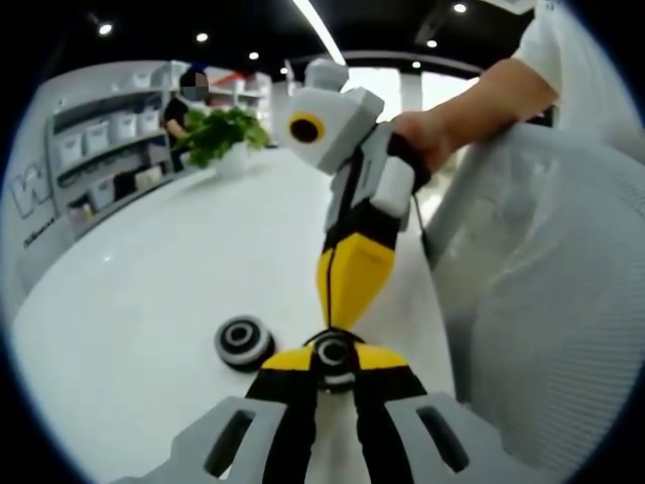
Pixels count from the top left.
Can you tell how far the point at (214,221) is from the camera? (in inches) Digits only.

14.4

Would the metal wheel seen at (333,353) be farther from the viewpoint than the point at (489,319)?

No.

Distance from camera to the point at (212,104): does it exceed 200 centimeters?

Yes.

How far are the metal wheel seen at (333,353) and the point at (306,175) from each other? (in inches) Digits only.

22.7

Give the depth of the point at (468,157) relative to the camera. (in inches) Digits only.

8.6

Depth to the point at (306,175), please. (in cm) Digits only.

61.9

